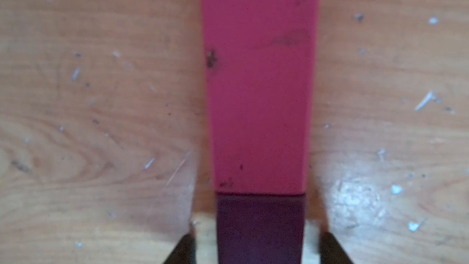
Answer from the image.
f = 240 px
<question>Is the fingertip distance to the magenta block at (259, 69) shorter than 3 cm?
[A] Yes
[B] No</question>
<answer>B</answer>
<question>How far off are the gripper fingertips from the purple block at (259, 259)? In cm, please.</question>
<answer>1.6 cm</answer>
